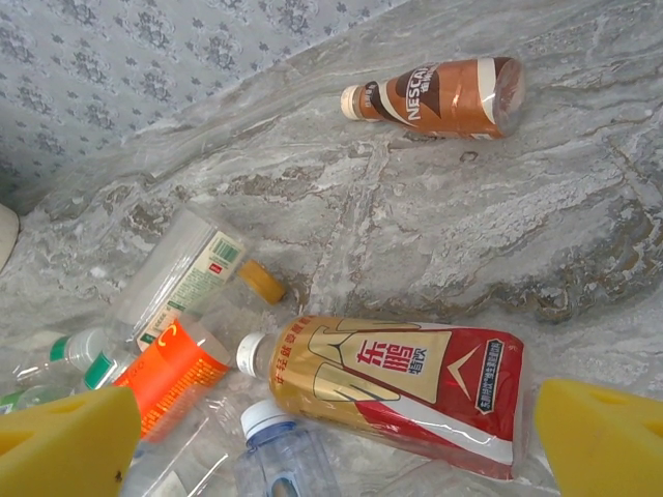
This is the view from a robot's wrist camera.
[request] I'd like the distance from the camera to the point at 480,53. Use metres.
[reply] Maybe 0.385 metres.
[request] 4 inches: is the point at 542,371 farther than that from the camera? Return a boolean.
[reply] True
